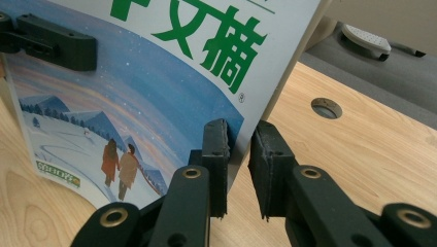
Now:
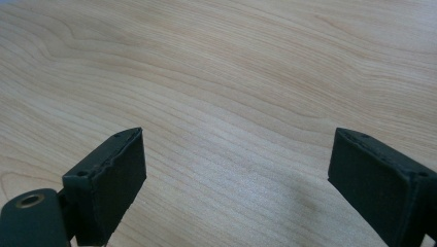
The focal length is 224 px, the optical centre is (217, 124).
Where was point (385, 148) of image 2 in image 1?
on the gripper
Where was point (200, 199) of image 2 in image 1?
out of view
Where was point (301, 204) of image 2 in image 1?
out of view
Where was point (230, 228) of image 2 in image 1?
out of view
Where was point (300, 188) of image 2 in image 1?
out of view
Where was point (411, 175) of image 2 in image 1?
on the gripper
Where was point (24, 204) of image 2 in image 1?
on the gripper
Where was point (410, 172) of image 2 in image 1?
on the gripper
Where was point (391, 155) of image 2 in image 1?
on the gripper
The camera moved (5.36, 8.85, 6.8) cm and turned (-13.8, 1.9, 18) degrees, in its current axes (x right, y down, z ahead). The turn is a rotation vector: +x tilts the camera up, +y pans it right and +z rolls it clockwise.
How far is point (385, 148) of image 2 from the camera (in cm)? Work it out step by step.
Same point in image 1: it moves with the camera, so can't triangulate
Depth ≈ 7.4 cm
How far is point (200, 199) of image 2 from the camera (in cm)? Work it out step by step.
Same point in image 1: out of view, so can't triangulate
Depth ≈ 12.8 cm
